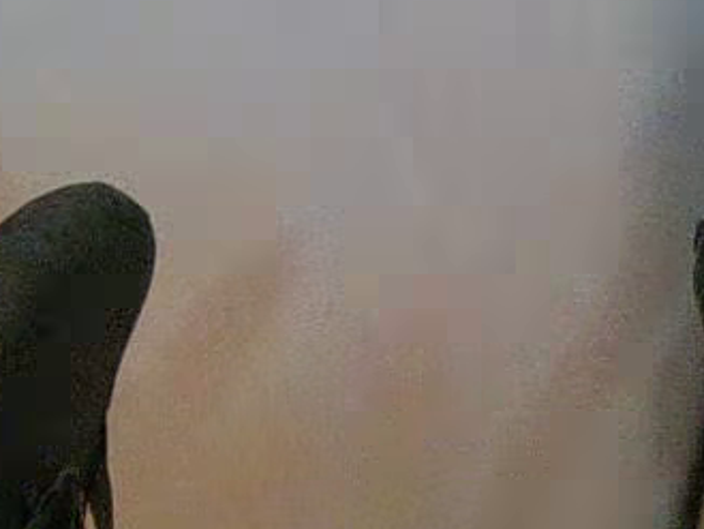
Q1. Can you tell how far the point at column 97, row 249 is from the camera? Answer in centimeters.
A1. It's roughly 8.7cm from the lens.

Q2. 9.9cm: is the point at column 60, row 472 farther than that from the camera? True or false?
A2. False

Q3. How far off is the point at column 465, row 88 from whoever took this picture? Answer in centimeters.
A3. About 25.7cm from the camera.

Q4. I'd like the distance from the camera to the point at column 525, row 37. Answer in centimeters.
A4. Maybe 26.7cm.

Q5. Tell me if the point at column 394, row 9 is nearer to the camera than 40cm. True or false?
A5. True

